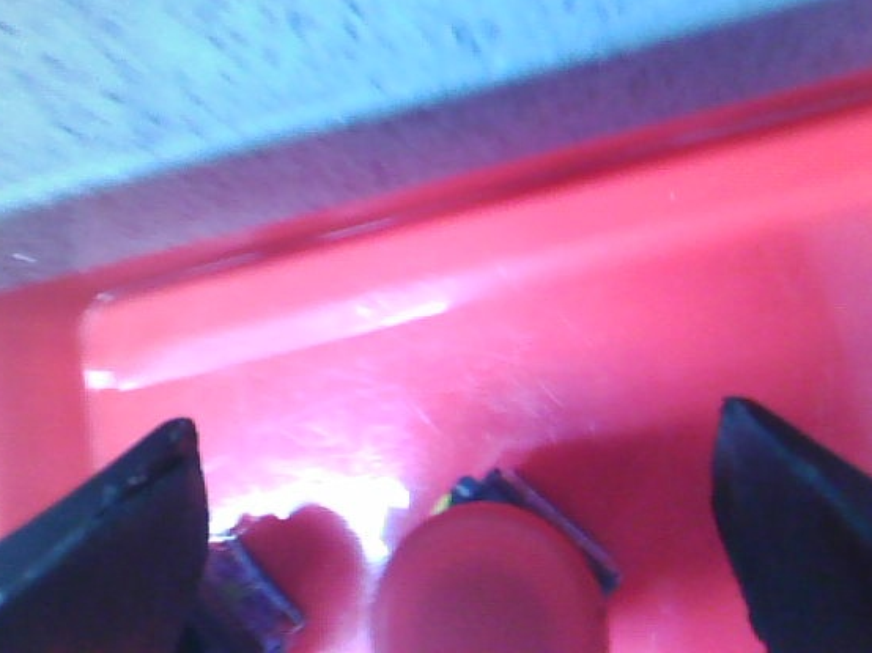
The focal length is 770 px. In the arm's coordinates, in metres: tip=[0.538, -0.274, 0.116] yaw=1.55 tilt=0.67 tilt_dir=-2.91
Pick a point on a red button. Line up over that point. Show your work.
Red button: pixel (488, 582)
Where the gripper would land: (527, 471)
Error right in the image: about 0.003 m
Error up in the image: about -0.016 m
Image right, in the arm's axes = (cos(yaw), sin(yaw)) = (cos(1.55), sin(1.55)) = (0.021, 1.000)
Image up, in the arm's axes = (-sin(yaw), cos(yaw)) = (-1.000, 0.021)
Move = error right * image right + error up * image up = 0.003 * (0.021, 1.000) + (-0.016) * (-1.000, 0.021) = (0.016, 0.003) m
Target = tip + move = (0.538, -0.274) + (0.016, 0.003) = (0.554, -0.271) m
Length of the move = sqrt(0.016^2 + 0.003^2) = 0.016 m
Lined up before moving (within 0.02 m)? 0.016 < 0.02, so yes
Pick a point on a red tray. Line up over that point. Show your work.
Red tray: pixel (583, 307)
Where the gripper would land: (527, 471)
Error right in the image: about 0.017 m
Error up in the image: about 0.040 m
Image right, in the arm's axes = (cos(yaw), sin(yaw)) = (cos(1.55), sin(1.55)) = (0.021, 1.000)
Image up, in the arm's axes = (-sin(yaw), cos(yaw)) = (-1.000, 0.021)
Move = error right * image right + error up * image up = 0.017 * (0.021, 1.000) + 0.040 * (-1.000, 0.021) = (-0.040, 0.018) m
Target = tip + move = (0.538, -0.274) + (-0.040, 0.018) = (0.498, -0.256) m
Length of the move = sqrt((-0.040)^2 + 0.018^2) = 0.044 m
Lined up before moving (within 0.02 m)? 0.044 >= 0.02, so no
